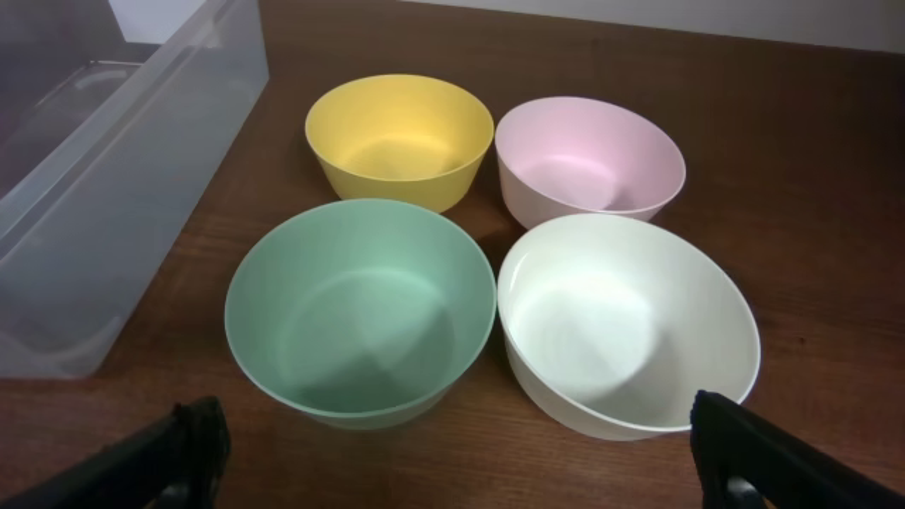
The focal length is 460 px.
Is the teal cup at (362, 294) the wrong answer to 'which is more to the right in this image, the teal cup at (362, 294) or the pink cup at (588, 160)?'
Yes.
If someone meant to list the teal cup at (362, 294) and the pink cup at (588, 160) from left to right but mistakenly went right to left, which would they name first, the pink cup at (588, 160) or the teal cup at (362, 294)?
The pink cup.
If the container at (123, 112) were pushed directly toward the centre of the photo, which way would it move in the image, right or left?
Right.
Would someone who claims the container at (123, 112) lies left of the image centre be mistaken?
No.
